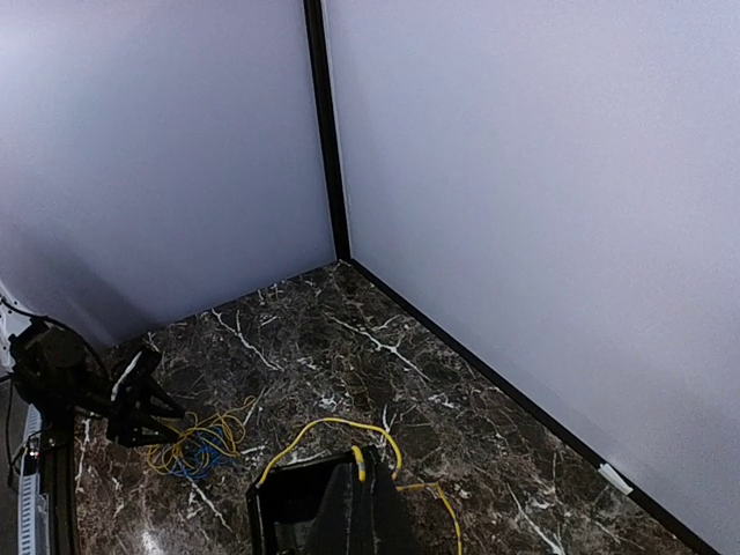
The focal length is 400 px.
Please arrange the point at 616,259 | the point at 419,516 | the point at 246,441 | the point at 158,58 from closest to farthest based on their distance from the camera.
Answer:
1. the point at 616,259
2. the point at 419,516
3. the point at 246,441
4. the point at 158,58

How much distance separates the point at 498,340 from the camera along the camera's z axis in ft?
2.044

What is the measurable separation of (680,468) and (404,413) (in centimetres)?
41.7

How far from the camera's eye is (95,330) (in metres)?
0.785

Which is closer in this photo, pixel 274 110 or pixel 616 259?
pixel 616 259

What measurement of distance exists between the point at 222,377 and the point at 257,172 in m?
0.454

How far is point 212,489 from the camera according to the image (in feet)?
1.591

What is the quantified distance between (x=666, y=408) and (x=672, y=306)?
134 mm

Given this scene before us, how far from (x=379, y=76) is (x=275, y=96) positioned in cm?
26.4

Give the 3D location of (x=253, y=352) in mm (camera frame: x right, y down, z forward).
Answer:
(-203, 142, 736)

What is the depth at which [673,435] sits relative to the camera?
356 millimetres

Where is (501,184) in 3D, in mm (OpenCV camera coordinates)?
(195, -129, 512)

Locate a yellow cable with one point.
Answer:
(328, 420)

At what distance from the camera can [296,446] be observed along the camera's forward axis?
21.55 inches

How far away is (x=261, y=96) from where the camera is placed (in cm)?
78.3

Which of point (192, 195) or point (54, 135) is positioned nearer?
point (54, 135)

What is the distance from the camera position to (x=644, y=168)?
1.051 feet

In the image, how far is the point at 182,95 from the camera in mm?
692
